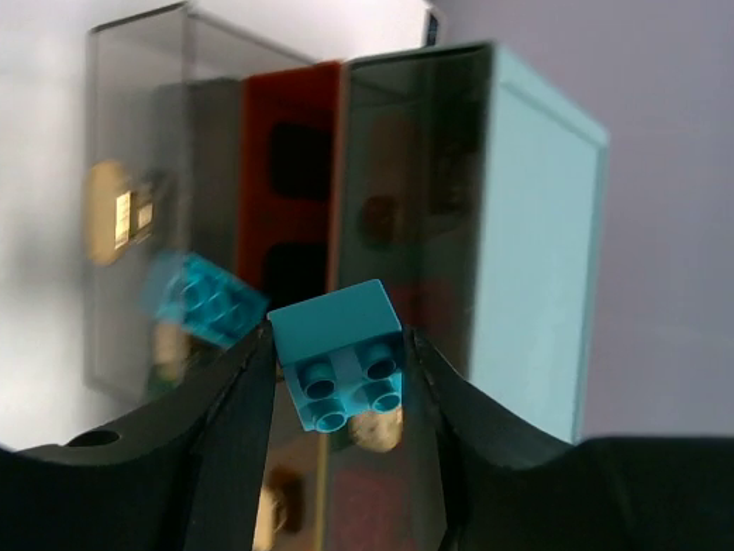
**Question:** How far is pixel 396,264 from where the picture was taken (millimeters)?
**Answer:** 261

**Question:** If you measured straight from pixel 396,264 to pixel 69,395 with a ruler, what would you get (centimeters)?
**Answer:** 22.2

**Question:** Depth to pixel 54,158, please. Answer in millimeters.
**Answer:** 311

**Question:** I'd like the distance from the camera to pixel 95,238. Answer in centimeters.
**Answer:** 21.6

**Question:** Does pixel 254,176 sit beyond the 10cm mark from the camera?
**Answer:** yes

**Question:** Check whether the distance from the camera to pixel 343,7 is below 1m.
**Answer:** yes

